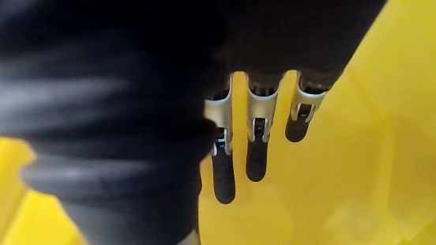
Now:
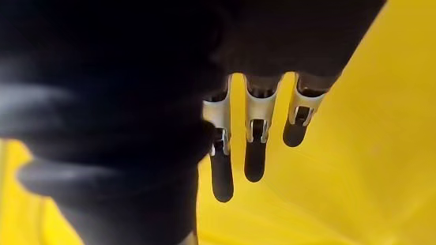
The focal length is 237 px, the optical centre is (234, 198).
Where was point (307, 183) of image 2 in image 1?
out of view
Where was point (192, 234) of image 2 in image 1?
on the gripper
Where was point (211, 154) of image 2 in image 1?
on the gripper
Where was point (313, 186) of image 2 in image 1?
out of view
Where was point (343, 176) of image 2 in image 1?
out of view
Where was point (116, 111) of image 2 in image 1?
on the gripper
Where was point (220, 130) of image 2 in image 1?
on the gripper
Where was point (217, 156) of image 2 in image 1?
on the gripper
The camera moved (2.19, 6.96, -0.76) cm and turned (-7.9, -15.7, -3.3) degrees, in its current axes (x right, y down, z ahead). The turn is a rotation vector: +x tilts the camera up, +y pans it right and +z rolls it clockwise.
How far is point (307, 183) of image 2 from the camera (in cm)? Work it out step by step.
In image 1: out of view, so can't triangulate
Depth by eye ≈ 20.7 cm
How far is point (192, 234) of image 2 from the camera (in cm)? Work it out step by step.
In image 1: it moves with the camera, so can't triangulate
Depth by eye ≈ 6.6 cm
